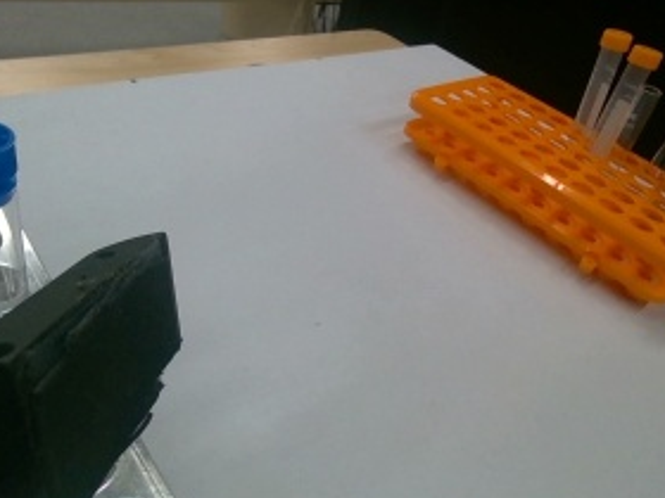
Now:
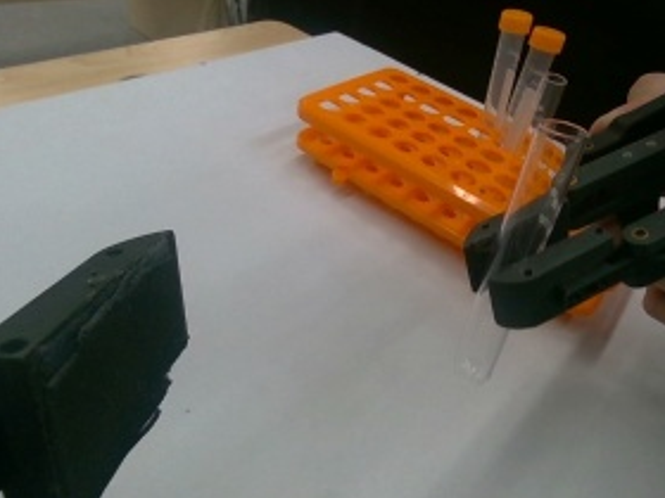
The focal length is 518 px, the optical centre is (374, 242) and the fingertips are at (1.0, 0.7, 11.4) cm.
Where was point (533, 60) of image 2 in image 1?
[629, 75]
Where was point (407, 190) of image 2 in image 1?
[501, 180]
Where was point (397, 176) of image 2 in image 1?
[496, 166]
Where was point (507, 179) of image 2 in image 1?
[594, 177]
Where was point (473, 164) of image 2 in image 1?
[565, 162]
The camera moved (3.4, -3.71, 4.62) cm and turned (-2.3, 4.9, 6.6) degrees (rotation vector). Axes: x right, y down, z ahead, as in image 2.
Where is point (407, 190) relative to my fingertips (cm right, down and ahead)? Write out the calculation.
Same point in image 1: (501, 180)
Lens distortion: small
Corrected for the turn = (501, 180) rotated by (2.3, -4.9, -6.6) degrees = (447, 148)
Disparity in y = 148 - 190 = -42 px
Pixels from centre = 148 - 242 = -94 px
Depth = (focal length * move down - pixels from centre * move ahead) / disparity = (518 * (-3.71) - (-94) * 4.62) / (-42) = (-1921.78 - (-434.28)) / (-42) = -1487.5 / (-42) = 35.4 cm
Right of the camera = (x - centre x) * depth / focal length = (407 - 374) * 35.4 / 518 = 2.3 cm
Down from the camera = (y - centre y) * depth / focal length = (190 - 242) * 35.4 / 518 = -3.6 cm
Offset = (right, down, depth) - fingertips = (2.3, -3.6, 35.4) - (1.0, 0.7, 11.4) = (1.3, -4.3, 24.0) cm
Between the fingers? no
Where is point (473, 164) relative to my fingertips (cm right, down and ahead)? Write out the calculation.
Same point in image 1: (565, 162)
Lens distortion: small
Corrected for the turn = (565, 162) rotated by (2.3, -4.9, -6.6) degrees = (506, 124)
Disparity in y = 124 - 164 = -40 px
Pixels from centre = 124 - 242 = -118 px
Depth = (focal length * move down - pixels from centre * move ahead) / disparity = (518 * (-3.71) - (-118) * 4.62) / (-40) = (-1921.78 - (-545.16)) / (-40) = -1376.62 / (-40) = 34.4 cm
Right of the camera = (x - centre x) * depth / focal length = (473 - 374) * 34.4 / 518 = 6.6 cm
Down from the camera = (y - centre y) * depth / focal length = (164 - 242) * 34.4 / 518 = -5.2 cm
Offset = (right, down, depth) - fingertips = (6.6, -5.2, 34.4) - (1.0, 0.7, 11.4) = (5.6, -5.9, 23.0) cm
Between the fingers? no
